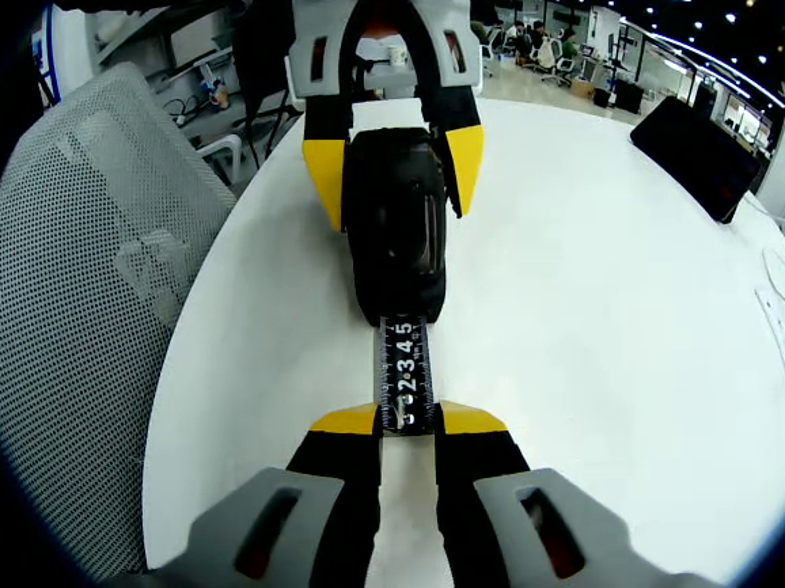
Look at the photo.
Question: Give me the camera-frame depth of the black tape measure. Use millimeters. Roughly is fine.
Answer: Approximately 124 mm

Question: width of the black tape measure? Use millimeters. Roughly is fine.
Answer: Approximately 23 mm

